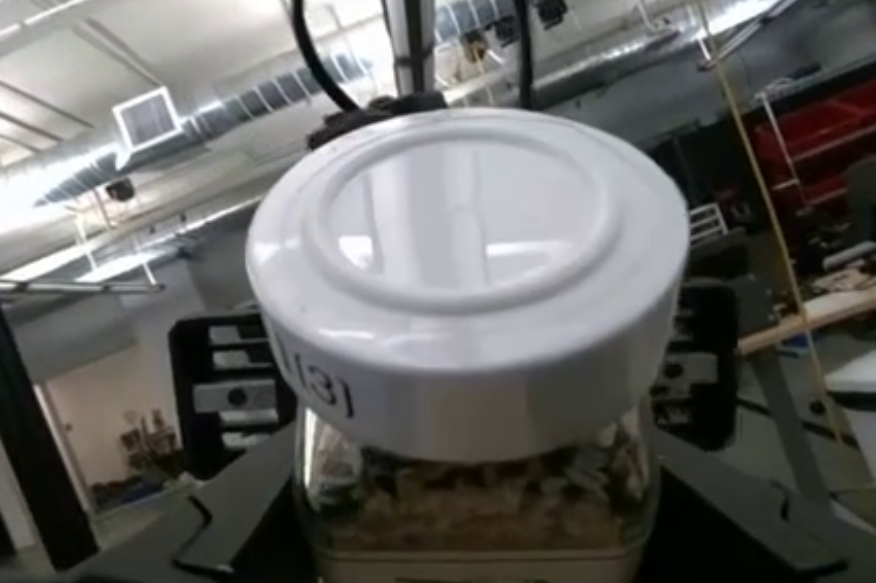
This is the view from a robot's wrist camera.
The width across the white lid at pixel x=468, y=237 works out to 4 centimeters.
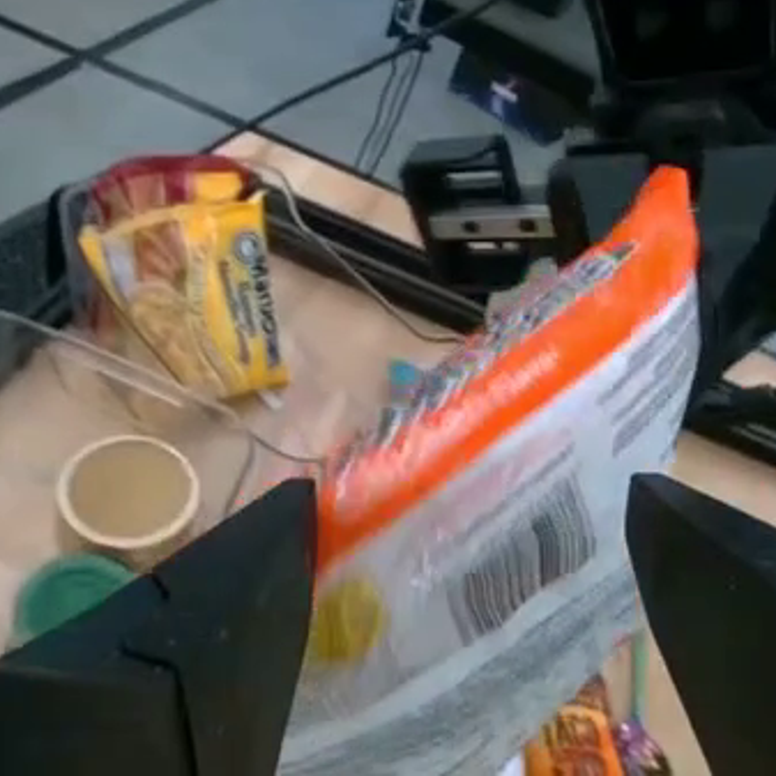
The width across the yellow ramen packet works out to 10 centimeters.
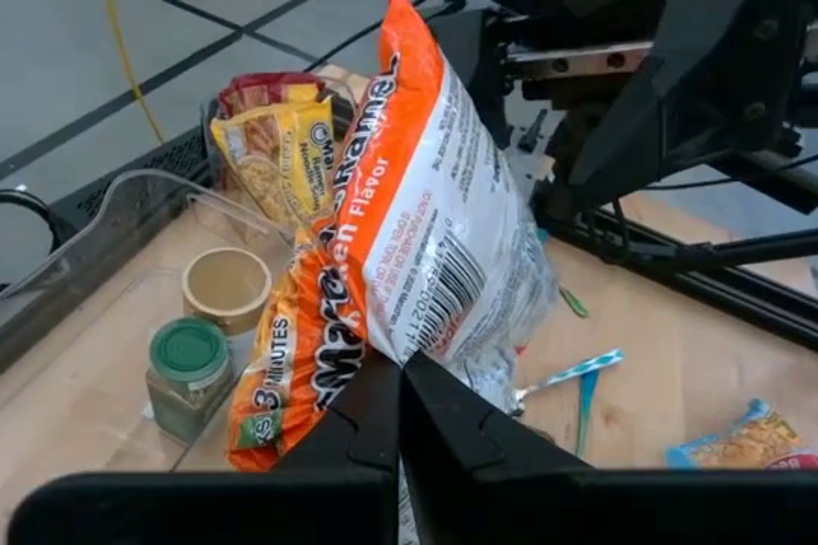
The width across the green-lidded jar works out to 5 centimeters.
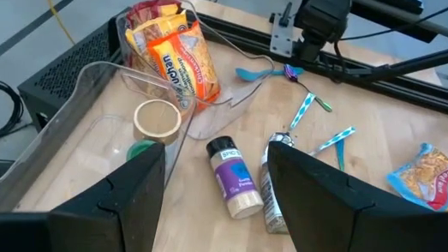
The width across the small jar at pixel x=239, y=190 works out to 5 centimeters.
